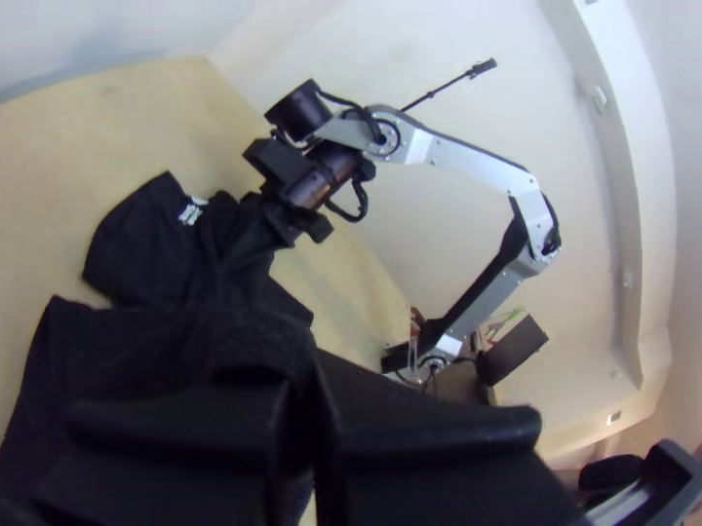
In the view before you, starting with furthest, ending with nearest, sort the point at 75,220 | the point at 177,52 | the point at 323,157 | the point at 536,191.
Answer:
the point at 177,52 → the point at 536,191 → the point at 323,157 → the point at 75,220

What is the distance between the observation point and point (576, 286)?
2290 millimetres

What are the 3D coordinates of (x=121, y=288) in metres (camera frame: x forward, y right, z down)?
(0.231, -0.188, 0.021)

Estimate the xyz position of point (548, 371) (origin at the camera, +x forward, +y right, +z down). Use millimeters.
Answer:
(2777, 1977, 1030)

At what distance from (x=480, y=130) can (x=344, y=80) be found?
2.542 ft

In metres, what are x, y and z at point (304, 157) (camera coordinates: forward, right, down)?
(0.328, -0.045, -0.108)

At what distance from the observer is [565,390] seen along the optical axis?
2870 millimetres

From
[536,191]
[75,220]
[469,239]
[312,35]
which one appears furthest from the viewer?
[469,239]

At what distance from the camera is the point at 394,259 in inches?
83.52

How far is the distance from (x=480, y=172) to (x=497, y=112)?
1559mm

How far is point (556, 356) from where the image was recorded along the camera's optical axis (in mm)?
2699

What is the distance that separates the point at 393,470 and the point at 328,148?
34.3 centimetres

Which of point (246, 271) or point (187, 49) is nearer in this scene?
point (246, 271)

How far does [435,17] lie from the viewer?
4.384ft

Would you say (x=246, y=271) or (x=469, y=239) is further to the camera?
(x=469, y=239)

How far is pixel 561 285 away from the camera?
2.298m

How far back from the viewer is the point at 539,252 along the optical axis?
0.417 m

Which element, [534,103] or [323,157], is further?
[534,103]

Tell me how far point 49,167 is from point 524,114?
1.991m

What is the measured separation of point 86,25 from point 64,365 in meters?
0.403

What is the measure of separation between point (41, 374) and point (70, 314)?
0.174 feet

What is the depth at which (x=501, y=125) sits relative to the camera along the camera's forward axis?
5.329 ft

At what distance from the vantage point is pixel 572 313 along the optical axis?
246.7cm
